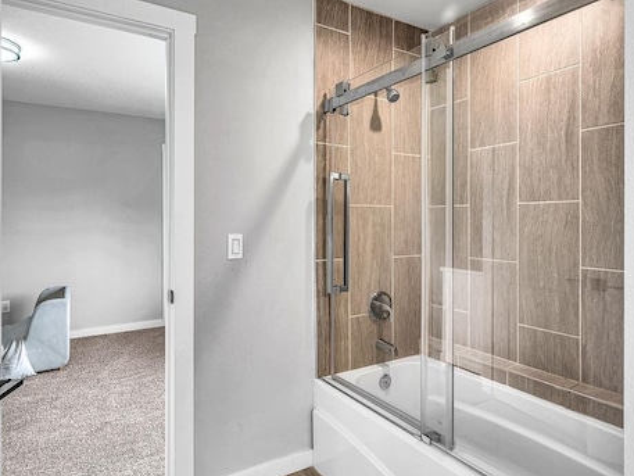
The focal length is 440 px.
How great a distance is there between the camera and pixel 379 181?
204 cm

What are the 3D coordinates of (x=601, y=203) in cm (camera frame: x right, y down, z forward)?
(102, -12, 154)

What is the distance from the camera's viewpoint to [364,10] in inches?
96.0

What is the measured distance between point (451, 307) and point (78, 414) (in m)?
2.64

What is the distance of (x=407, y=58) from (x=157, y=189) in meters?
4.35

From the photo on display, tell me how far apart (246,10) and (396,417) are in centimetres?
195

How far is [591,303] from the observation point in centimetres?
155

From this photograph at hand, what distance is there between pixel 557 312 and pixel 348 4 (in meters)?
1.87

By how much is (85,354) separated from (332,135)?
3547 mm

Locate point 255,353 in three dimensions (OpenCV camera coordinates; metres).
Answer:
(-0.29, 0.55, 2.18)

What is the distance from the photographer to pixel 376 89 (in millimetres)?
1999

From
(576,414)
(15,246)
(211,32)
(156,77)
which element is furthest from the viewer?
(15,246)

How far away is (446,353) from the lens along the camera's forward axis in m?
1.69

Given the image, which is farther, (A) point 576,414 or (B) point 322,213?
(B) point 322,213

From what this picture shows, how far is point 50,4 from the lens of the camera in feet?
5.58

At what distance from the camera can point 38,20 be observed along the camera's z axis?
2.90 metres

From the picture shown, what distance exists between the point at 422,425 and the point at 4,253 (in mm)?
4748

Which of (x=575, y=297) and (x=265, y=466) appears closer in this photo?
(x=575, y=297)

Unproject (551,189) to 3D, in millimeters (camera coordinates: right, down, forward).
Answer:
(924, -192, 1693)

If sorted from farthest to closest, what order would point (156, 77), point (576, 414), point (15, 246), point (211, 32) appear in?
point (15, 246)
point (156, 77)
point (211, 32)
point (576, 414)

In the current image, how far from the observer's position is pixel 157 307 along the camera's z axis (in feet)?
18.2

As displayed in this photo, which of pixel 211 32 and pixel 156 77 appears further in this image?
pixel 156 77

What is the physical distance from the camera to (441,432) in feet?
5.30
